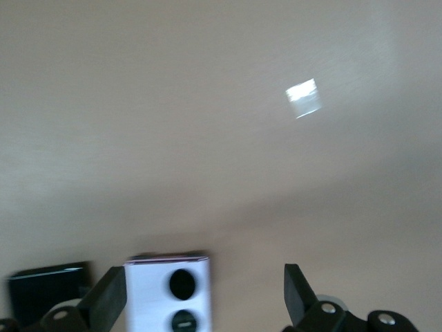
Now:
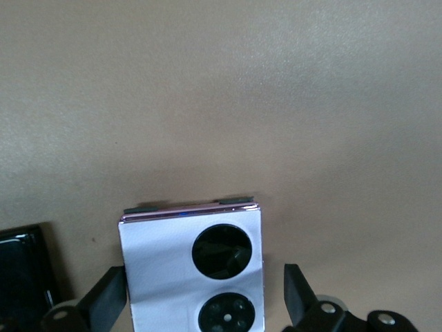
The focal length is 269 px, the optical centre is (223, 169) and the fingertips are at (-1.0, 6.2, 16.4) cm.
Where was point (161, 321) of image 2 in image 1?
[146, 324]
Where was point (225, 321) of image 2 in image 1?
[184, 326]
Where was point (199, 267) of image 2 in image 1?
[169, 292]
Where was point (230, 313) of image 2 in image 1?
[189, 321]
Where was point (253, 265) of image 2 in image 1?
[200, 294]
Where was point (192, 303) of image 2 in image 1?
[165, 313]
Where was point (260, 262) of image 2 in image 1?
[205, 292]
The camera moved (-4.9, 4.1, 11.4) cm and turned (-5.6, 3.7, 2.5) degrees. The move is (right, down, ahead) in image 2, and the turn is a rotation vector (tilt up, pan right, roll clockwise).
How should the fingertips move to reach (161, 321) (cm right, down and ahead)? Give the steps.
Match in image 1: (146, 324)
Lens distortion: small
With the camera's turn undone = (146, 324) rotated by (5.6, -3.7, -2.5) degrees = (137, 297)
Disparity in x = 137 − 161 = -24 px
Pixels from centre = 137 − 223 = -86 px
Depth = (focal length × move right − pixels from centre × move ahead) / disparity = (269 × (-4.9) − (-86) × 11.4) / (-24) = (-1318.1 − (-980.4)) / (-24) = -337.7 / (-24) = 14.1 cm
Right of the camera ≈ -3.3 cm
Down from the camera ≈ 8.1 cm
Offset = (right, down, depth) − fingertips = (-3.3, 8.1, 14.1) − (-1.0, 6.2, 16.4) = (-2.3, 1.9, -2.3) cm
Between the fingers? maybe
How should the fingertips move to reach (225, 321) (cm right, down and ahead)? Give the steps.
Match in image 1: (184, 326)
Lens distortion: small
With the camera's turn undone = (184, 326) rotated by (5.6, -3.7, -2.5) degrees = (175, 296)
Disparity in x = 175 − 225 = -50 px
Pixels from centre = 175 − 223 = -48 px
Depth = (focal length × move right − pixels from centre × move ahead) / disparity = (269 × (-4.9) − (-48) × 11.4) / (-50) = (-1318.1 − (-547.2)) / (-50) = -770.9 / (-50) = 15.4 cm
Right of the camera = (x − centre x) × depth / focal length = (225 − 223) × 15.4 / 269 = 0.1 cm
Down from the camera = (y − centre y) × depth / focal length = (321 − 169) × 15.4 / 269 = 8.7 cm
Offset = (right, down, depth) − fingertips = (0.1, 8.7, 15.4) − (-1.0, 6.2, 16.4) = (1.1, 2.5, -1.0) cm
Between the fingers? no
